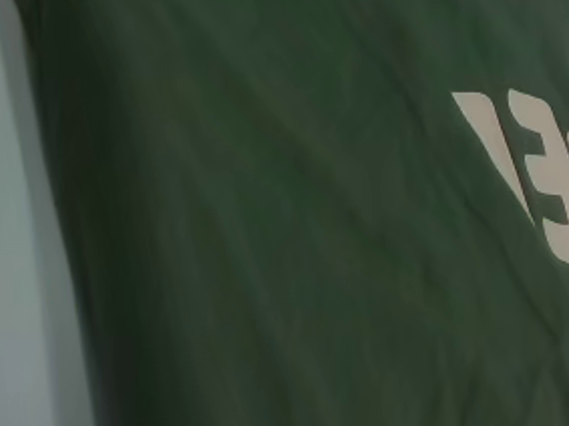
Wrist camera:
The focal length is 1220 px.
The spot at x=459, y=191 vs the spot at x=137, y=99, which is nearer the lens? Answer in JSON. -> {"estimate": "spot at x=137, y=99"}
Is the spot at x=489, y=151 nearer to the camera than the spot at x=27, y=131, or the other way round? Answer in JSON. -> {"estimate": "spot at x=27, y=131"}
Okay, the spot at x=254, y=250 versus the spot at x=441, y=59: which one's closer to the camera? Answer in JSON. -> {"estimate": "spot at x=254, y=250"}
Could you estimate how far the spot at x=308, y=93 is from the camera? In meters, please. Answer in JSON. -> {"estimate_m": 0.273}
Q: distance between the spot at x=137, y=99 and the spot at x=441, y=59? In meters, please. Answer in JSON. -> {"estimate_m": 0.141}
